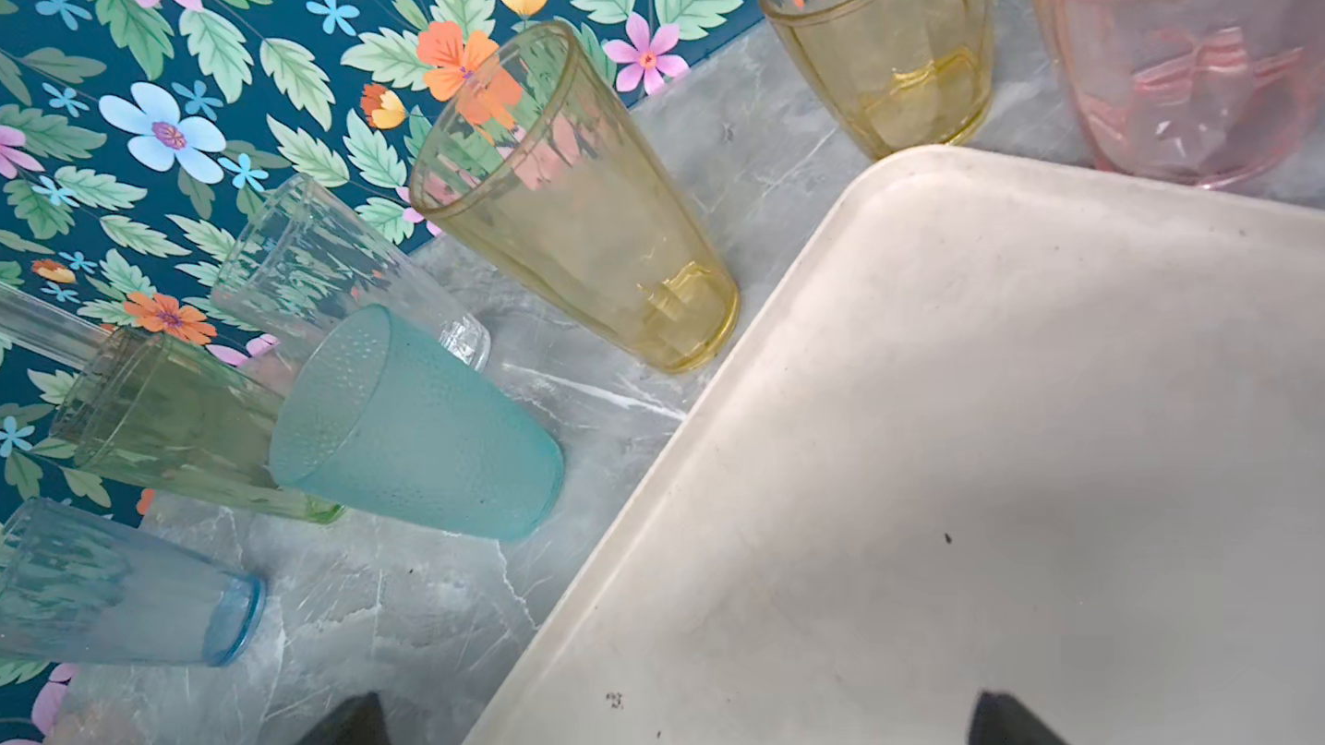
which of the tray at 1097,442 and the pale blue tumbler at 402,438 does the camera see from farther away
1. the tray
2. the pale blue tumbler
2
